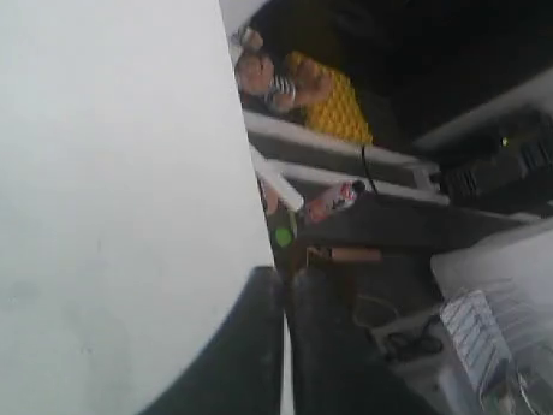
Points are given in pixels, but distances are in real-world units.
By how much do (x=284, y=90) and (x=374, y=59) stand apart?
702mm

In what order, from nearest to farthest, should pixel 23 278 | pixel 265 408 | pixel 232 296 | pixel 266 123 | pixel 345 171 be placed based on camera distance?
pixel 265 408 → pixel 23 278 → pixel 232 296 → pixel 266 123 → pixel 345 171

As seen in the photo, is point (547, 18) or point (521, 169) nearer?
point (547, 18)

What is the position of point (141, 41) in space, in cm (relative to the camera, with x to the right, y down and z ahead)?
(-10.5, -12.9, 45.5)

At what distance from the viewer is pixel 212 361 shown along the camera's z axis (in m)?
0.084

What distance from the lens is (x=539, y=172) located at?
235.6 cm

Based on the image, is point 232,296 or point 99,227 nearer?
point 99,227

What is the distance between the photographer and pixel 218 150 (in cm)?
46.7

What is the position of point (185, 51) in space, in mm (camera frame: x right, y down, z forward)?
(-76, -131, 490)

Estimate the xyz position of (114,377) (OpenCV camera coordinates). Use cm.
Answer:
(-8.8, 9.1, 33.4)

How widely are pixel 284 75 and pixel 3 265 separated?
1.501 meters

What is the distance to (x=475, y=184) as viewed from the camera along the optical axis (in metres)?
2.513

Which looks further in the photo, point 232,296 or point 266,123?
point 266,123

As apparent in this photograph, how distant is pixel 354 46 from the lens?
2150 millimetres

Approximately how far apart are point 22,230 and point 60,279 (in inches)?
1.33

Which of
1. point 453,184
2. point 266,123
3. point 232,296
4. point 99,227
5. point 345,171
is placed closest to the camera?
point 99,227

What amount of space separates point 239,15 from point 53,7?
1.102 feet

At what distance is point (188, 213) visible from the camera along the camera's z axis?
418 millimetres

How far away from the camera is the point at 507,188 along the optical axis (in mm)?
2442

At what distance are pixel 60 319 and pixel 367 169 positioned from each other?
176.3 cm

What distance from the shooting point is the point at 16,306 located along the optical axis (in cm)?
31.1

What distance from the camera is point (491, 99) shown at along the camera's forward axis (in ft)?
7.149

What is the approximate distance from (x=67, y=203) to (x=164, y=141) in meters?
0.098
